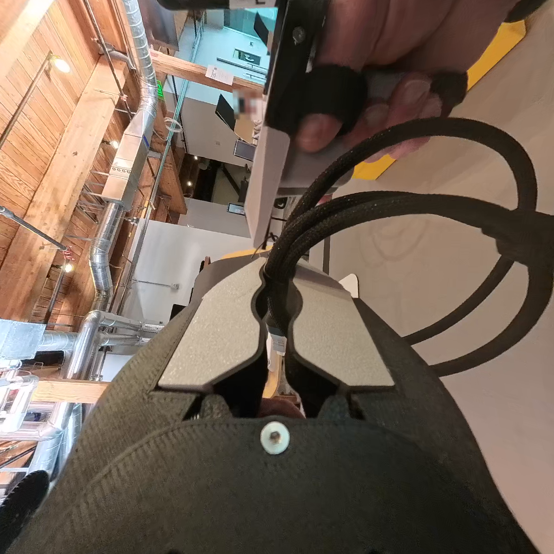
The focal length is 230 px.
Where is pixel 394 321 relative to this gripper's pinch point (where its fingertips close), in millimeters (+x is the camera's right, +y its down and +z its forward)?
(190, 82, 232)

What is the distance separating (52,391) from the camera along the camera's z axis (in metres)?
2.282

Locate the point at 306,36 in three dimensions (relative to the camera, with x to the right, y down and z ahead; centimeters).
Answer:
(1.3, -10.5, 10.2)

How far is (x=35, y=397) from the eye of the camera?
224.1 cm

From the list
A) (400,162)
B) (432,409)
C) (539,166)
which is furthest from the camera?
(400,162)

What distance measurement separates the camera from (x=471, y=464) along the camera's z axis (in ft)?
0.159

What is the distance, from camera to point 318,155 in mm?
133

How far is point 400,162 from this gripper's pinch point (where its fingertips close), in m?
0.412

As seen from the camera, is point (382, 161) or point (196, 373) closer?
point (196, 373)

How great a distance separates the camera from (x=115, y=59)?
11.693 ft

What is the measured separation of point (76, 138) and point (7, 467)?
404.9 cm

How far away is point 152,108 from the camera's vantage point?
373.1cm

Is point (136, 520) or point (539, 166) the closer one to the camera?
point (136, 520)

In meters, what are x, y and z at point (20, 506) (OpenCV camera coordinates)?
(-1.399, 1.254, 1.269)

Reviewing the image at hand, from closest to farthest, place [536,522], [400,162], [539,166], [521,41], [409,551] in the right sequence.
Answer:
[409,551] < [536,522] < [539,166] < [521,41] < [400,162]

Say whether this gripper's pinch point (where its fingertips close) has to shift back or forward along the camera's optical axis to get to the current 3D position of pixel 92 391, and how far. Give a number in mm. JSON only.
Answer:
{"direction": "forward", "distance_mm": 2217}

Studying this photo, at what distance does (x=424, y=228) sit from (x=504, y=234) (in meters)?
0.300

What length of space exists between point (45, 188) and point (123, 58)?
2434 mm

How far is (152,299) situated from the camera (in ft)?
14.848

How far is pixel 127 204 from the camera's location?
134.29 inches

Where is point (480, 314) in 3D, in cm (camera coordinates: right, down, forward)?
(21.8, 4.0, 24.9)

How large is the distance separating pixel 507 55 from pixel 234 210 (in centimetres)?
331.7

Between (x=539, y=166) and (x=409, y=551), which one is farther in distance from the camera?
(x=539, y=166)

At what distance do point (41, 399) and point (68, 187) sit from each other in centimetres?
240.6

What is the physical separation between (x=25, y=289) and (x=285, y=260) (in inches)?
143.73

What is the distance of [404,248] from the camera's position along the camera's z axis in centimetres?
38.1

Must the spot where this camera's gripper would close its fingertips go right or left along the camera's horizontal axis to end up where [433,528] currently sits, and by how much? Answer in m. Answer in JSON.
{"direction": "right", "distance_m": 0.025}
